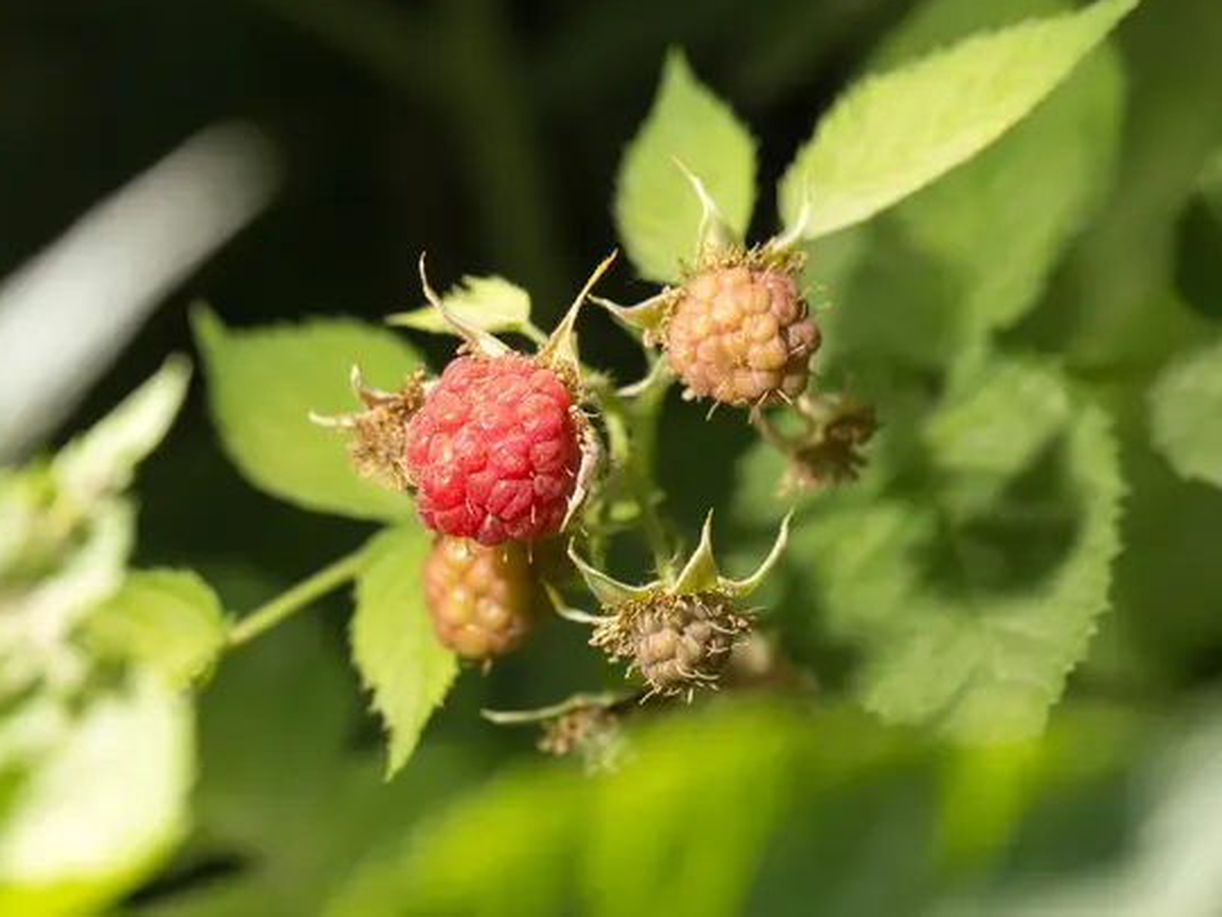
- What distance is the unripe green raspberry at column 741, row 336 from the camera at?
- 23.6 cm
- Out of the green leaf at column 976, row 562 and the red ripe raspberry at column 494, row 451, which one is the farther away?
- the green leaf
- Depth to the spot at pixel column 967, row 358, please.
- 28.7 cm
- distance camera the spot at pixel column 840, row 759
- 24.4 cm
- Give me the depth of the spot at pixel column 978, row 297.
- 29.0 cm
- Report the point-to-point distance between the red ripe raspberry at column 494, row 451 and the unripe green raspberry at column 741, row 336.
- 2.5 cm
